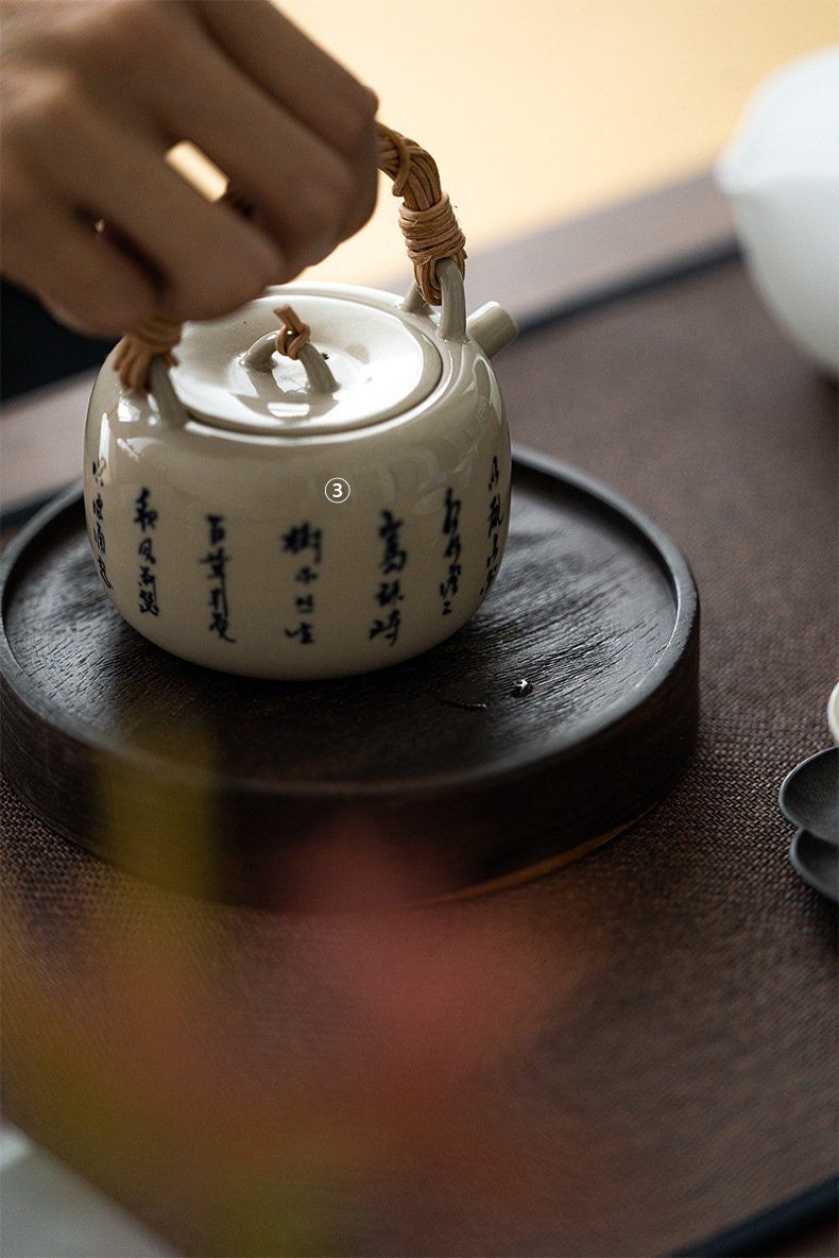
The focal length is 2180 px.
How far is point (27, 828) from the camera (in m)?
0.55
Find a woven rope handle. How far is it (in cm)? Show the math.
Position in the image: (413, 220)
Endpoints: (114, 363), (445, 196)
Apparent size = sqrt((445 - 114)^2 + (363 - 196)^2) = 371 px
Actual size: about 8.9 cm
Distance from the camera = focal length * actual size / apparent size = 2180 * 8.9 / 371 = 52.3 cm
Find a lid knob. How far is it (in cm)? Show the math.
Position in the image: (292, 350)
Endpoints: (266, 335), (338, 383)
Apparent size = sqrt((338 - 266)^2 + (383 - 335)^2) = 87 px
Actual size: about 2.0 cm
Distance from the camera = focal length * actual size / apparent size = 2180 * 2.0 / 87 = 50.1 cm
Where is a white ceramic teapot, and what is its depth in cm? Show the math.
Position in the image: (307, 480)
Endpoints: (103, 582), (515, 334)
Apparent size = sqrt((515 - 103)^2 + (582 - 334)^2) = 481 px
Actual size: about 11.4 cm
Distance from the camera = focal length * actual size / apparent size = 2180 * 11.4 / 481 = 51.7 cm
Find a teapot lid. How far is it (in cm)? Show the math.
Position in the image: (281, 384)
Endpoints: (171, 378), (438, 349)
Apparent size = sqrt((438 - 171)^2 + (378 - 349)^2) = 269 px
Actual size: about 6.4 cm
Distance from the camera = focal length * actual size / apparent size = 2180 * 6.4 / 269 = 51.9 cm
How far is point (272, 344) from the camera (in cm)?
51.8
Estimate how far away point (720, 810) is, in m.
0.55
